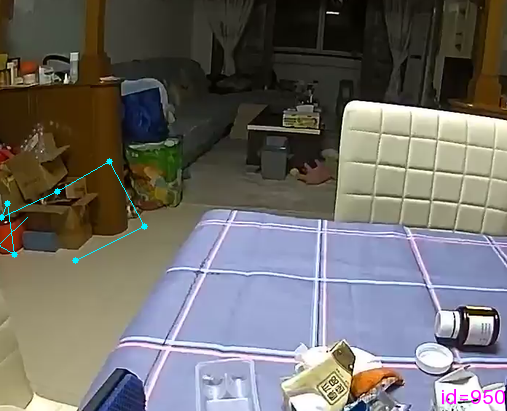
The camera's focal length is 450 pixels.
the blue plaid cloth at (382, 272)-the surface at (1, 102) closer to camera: blue plaid cloth at (382, 272)
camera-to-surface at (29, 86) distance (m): 2.26
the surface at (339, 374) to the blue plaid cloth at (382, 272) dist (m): 0.28
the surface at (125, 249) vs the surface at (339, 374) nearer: surface at (339, 374)
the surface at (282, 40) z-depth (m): 5.21
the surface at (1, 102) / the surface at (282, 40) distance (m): 3.70
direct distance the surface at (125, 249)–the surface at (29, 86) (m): 1.08
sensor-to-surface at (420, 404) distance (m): 0.36
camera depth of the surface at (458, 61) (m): 4.08
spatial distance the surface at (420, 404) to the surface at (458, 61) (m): 4.51
